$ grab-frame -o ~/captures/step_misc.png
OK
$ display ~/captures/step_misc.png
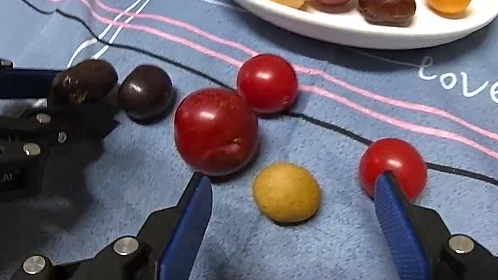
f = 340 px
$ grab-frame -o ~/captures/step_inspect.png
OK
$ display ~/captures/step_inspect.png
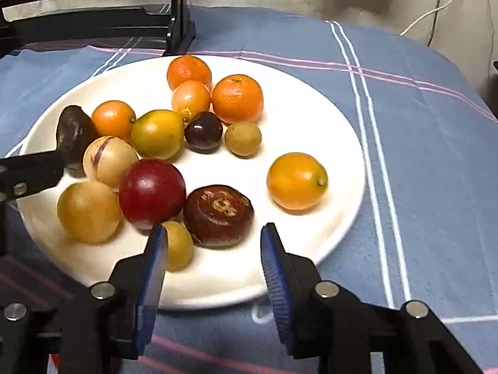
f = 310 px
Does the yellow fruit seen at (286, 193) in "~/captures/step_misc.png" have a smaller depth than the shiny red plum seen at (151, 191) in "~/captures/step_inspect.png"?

Yes.

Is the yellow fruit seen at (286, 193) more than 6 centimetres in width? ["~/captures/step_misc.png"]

No.

